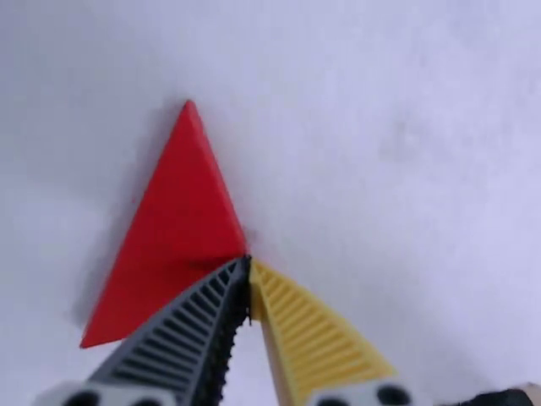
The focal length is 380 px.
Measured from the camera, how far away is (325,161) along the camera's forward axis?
0.382 feet

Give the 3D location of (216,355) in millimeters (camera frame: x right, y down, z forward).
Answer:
(-13, 36, 91)

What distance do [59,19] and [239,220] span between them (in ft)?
0.240

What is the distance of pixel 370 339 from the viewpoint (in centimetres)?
14.7

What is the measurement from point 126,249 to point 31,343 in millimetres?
60

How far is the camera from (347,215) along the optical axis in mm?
124

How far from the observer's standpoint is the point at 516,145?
0.381ft

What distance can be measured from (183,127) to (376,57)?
0.186 ft

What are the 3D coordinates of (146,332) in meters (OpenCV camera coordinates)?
(-0.030, 0.031, 0.092)

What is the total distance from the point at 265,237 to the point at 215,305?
0.102 ft

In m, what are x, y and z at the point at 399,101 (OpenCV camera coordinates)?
(0.037, -0.029, 0.109)

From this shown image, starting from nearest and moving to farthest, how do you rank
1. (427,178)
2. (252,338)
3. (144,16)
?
1. (144,16)
2. (427,178)
3. (252,338)

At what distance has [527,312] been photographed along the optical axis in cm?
14.3

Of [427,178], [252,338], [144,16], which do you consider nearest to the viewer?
[144,16]

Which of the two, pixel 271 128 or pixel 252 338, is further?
pixel 252 338

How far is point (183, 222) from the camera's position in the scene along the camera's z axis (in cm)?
11.9

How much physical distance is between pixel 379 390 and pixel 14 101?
0.118m

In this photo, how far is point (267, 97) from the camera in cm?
10.8

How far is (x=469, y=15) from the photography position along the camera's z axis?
0.330 feet

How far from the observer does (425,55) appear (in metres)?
0.104

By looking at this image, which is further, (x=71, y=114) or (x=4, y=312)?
(x=4, y=312)

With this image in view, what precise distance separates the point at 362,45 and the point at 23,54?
0.090 meters
